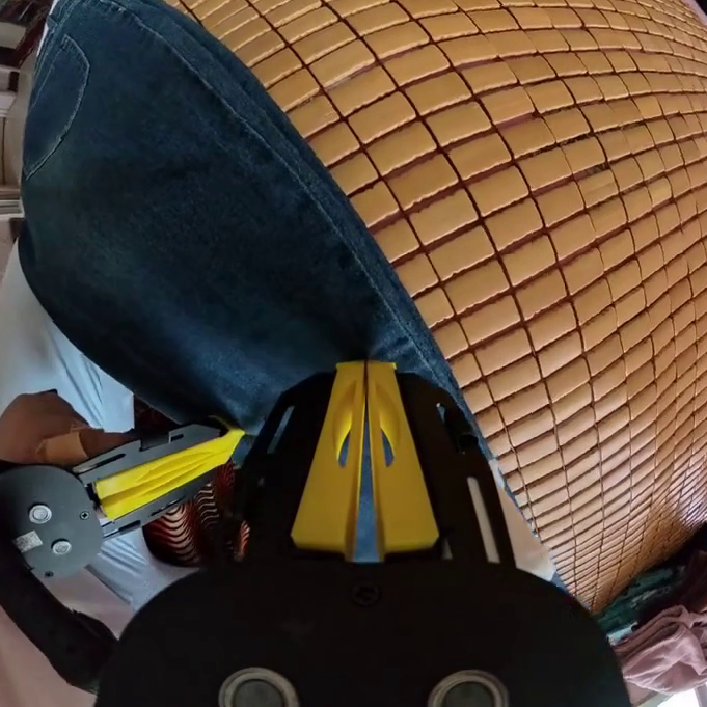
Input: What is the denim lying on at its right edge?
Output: A mat of tan rectangular tiles
Input: Distance to point <204, 179> exceeds distance to point <406, 570> by how much (m)? Round it. Answer in JSON.
Output: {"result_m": 0.10}
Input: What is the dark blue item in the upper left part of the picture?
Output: It is a piece of blue denim clothing, like a pair of jeans.
Input: Given point <572, 473> and point <424, 248>, return the one closer to the camera. Answer in JSON.
Output: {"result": "point <424, 248>"}
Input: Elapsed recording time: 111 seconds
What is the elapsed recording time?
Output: 111 seconds
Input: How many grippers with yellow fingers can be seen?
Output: Two
Input: how far away is the bamboo mat at <541, 166> from the camera in this shot
(Unit: m) Round it. Answer in JSON.
Output: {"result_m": 0.15}
